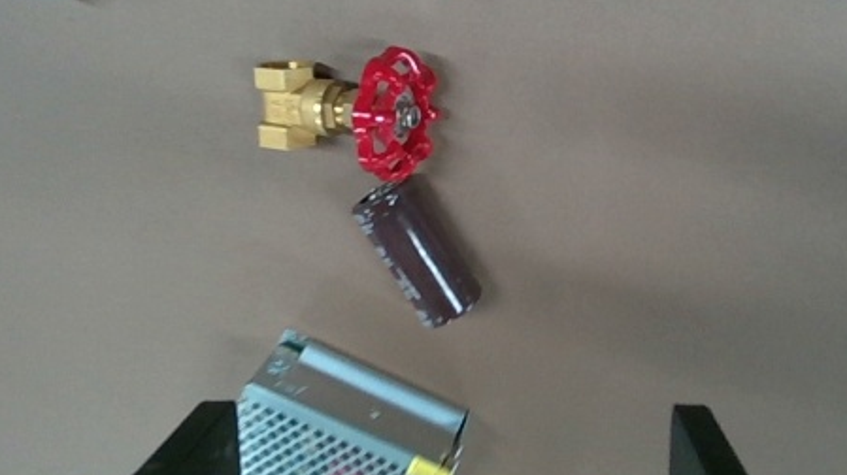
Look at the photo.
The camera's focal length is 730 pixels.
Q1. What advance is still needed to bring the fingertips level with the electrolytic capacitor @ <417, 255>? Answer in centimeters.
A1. 14.3 centimeters.

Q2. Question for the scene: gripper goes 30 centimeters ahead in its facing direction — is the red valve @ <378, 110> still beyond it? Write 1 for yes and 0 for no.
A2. 0

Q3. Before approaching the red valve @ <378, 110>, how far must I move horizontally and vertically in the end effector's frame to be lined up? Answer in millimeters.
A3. Left by 35 millimeters, then up by 74 millimeters.

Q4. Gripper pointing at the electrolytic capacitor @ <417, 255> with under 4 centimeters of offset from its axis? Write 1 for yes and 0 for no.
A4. 1

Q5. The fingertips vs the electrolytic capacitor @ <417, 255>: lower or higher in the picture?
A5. Lower.

